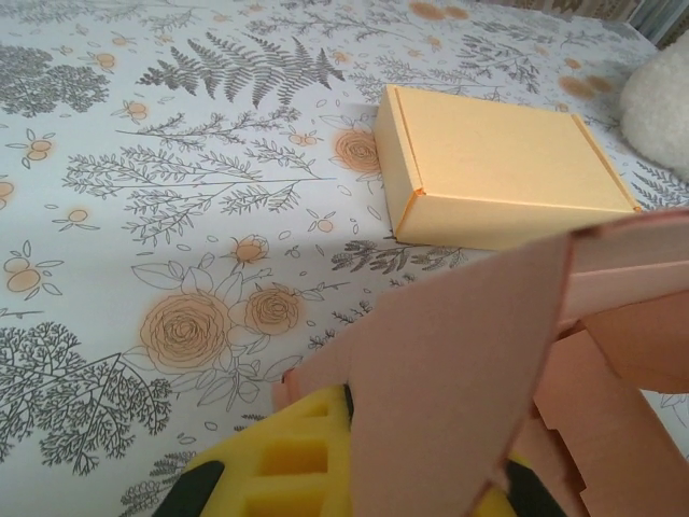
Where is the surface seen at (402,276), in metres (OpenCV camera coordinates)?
(0.031, 0.010, 0.243)

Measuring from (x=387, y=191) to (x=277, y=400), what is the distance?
5.97 inches

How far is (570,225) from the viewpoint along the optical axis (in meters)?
0.258

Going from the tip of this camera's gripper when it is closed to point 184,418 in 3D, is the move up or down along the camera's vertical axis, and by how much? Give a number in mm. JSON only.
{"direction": "down", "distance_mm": 32}

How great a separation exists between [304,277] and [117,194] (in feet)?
0.374

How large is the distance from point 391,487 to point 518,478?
0.058 feet

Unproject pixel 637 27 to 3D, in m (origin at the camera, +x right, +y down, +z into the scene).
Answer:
(0.433, -0.346, 0.621)

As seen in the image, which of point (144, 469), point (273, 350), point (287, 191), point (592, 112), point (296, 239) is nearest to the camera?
point (144, 469)

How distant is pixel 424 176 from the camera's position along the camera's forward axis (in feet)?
0.770

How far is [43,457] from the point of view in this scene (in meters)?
0.156

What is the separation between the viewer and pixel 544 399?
0.586ft

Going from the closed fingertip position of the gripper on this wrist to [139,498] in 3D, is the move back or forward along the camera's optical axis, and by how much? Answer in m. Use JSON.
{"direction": "forward", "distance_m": 0.062}

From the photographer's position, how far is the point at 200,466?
62 mm

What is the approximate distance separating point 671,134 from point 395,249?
274 mm

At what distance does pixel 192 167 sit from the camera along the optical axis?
0.838 ft

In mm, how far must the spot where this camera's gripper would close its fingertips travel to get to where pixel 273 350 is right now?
113

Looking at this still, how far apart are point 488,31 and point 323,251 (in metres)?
0.378

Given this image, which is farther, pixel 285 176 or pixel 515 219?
pixel 285 176

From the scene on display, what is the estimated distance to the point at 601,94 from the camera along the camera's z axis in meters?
0.439

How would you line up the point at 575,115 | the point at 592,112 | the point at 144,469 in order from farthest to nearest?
the point at 592,112
the point at 575,115
the point at 144,469

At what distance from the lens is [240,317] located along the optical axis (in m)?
0.206

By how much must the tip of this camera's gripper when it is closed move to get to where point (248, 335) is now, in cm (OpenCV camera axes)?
(-5.0, 0.2, 10.8)

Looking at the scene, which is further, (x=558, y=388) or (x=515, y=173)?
(x=515, y=173)

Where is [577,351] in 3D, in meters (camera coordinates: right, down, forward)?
(0.098, 0.039, 0.177)

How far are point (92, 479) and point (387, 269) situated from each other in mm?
166

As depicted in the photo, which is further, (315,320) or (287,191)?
(287,191)

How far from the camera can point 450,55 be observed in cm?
41.4
